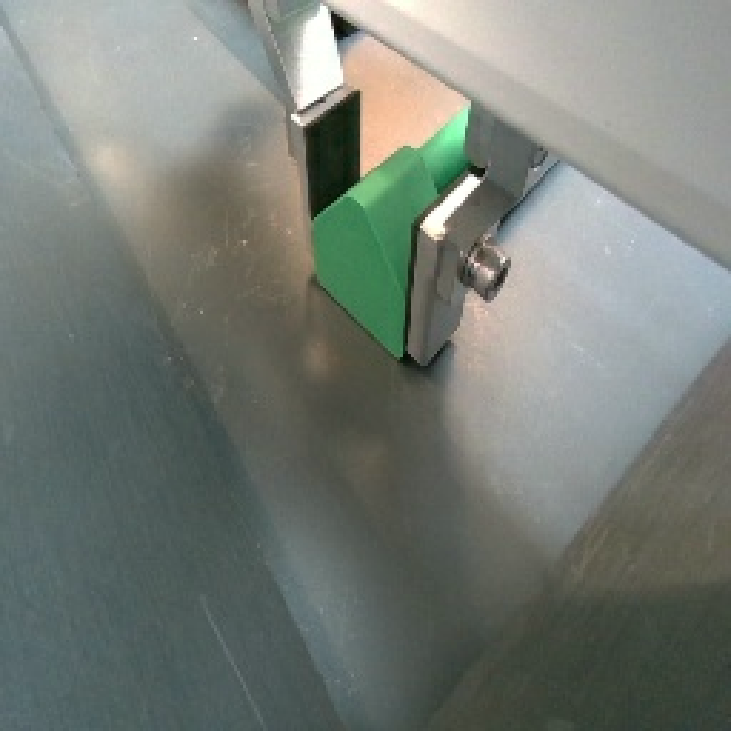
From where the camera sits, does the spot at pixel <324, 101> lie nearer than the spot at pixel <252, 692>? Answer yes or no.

no

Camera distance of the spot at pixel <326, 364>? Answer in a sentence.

I'd say 14.3 centimetres.

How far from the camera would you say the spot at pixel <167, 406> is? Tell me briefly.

11.8 centimetres.

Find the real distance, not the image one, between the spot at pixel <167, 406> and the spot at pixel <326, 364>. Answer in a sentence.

I'd say 4.9 centimetres.

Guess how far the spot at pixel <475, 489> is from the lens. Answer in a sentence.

The depth is 12.2 centimetres.

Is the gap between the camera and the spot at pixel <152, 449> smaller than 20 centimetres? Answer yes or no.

yes

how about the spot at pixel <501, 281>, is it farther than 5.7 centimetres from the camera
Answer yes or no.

yes

